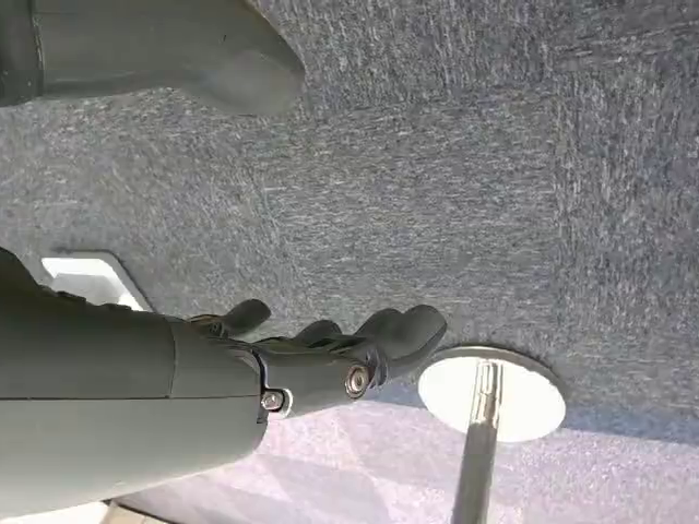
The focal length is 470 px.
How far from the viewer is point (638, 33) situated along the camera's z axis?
55.1 cm

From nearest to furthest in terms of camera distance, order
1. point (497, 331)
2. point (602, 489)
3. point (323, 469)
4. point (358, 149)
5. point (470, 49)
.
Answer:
point (470, 49), point (358, 149), point (497, 331), point (602, 489), point (323, 469)

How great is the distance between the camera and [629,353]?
2.905 feet

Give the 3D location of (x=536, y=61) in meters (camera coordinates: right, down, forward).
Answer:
(0.228, -0.246, 0.597)

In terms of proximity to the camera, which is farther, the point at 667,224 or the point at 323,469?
the point at 323,469

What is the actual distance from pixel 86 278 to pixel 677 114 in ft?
4.236

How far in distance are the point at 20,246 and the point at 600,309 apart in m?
1.423

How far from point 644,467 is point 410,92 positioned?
1.016 meters

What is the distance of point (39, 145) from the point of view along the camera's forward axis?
95.5 cm

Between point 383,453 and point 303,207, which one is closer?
point 303,207

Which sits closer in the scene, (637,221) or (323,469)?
(637,221)

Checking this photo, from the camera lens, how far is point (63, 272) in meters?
1.238

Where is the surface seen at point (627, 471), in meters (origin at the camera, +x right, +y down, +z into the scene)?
(0.643, 0.488, 1.137)

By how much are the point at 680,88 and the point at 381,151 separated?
0.375 meters

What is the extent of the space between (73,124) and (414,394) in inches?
38.06

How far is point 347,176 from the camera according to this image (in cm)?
79.1

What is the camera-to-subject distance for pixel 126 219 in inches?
40.88

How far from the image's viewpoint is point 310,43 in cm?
65.5

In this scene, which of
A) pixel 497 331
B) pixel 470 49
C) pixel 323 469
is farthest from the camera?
pixel 323 469

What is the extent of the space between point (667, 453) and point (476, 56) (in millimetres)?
958

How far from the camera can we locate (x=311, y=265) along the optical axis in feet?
3.176

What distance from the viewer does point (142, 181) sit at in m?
0.938

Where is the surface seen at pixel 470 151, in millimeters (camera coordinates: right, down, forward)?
(174, -161, 703)
